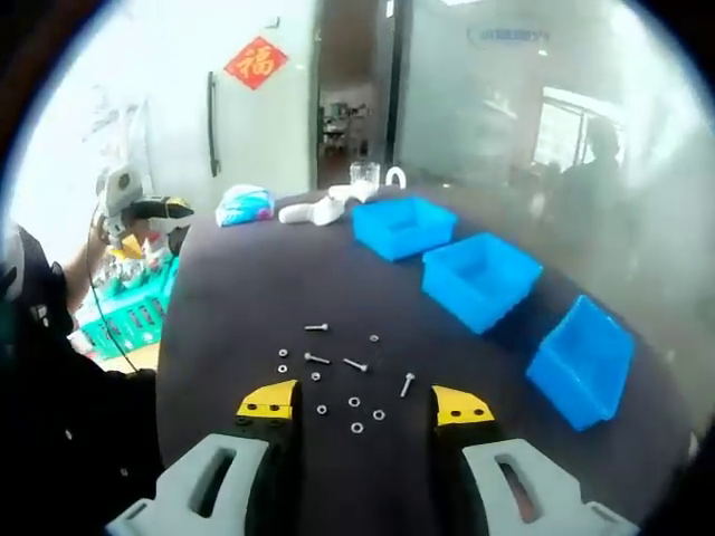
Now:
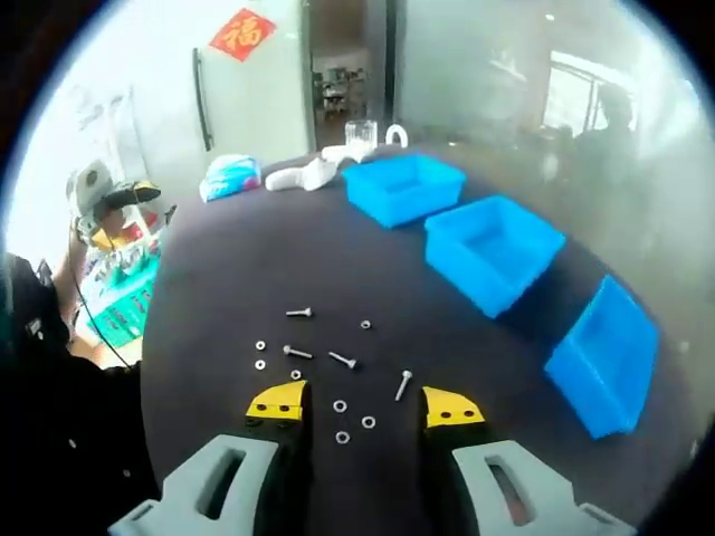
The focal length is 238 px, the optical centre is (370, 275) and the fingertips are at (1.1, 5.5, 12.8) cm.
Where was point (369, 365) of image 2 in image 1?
[378, 370]
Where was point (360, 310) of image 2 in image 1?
[368, 326]
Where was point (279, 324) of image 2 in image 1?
[297, 337]
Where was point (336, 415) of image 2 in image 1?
[351, 409]
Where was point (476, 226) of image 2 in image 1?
[466, 259]
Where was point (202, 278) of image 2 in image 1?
[222, 296]
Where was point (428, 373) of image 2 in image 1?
[429, 376]
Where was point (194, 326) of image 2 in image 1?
[215, 336]
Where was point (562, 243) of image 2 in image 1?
[540, 272]
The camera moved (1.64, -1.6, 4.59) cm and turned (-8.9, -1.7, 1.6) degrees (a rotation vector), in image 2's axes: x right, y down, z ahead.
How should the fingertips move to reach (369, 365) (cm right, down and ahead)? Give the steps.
Same point in image 1: (378, 370)
Lens distortion: small
Without the rotation = (378, 370) rotated by (8.9, 1.7, -1.6) degrees = (387, 329)
Disparity in y = 329 - 365 = -36 px
Pixels from centre = 329 - 275 = 54 px
Depth = (focal length × move down - pixels from centre × move ahead) / disparity = (238 × (-1.6) - 54 × 4.59) / (-36) = (-380.8 - 247.86) / (-36) = -628.66 / (-36) = 17.5 cm
Right of the camera ≈ -0.1 cm
Down from the camera ≈ 7.0 cm
Offset = (right, down, depth) - fingertips = (-0.1, 7.0, 17.5) - (1.1, 5.5, 12.8) = (-1.2, 1.5, 4.7) cm
Between the fingers? no
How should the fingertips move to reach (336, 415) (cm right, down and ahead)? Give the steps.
Same point in image 1: (351, 409)
Lens distortion: large, but it mostly cancels out here
Without the rotation = (351, 409) rotated by (8.9, 1.7, -1.6) degrees = (362, 364)
Disparity in y = 364 - 415 = -51 px
Pixels from centre = 364 - 275 = 89 px
Depth = (focal length × move down - pixels from centre × move ahead) / disparity = (238 × (-1.6) - 89 × 4.59) / (-51) = (-380.8 - 408.51) / (-51) = -789.31 / (-51) = 15.5 cm
Right of the camera ≈ -2.6 cm
Down from the camera ≈ 10.5 cm
Offset = (right, down, depth) - fingertips = (-2.6, 10.5, 15.5) - (1.1, 5.5, 12.8) = (-3.7, 5.0, 2.7) cm
Between the fingers? no
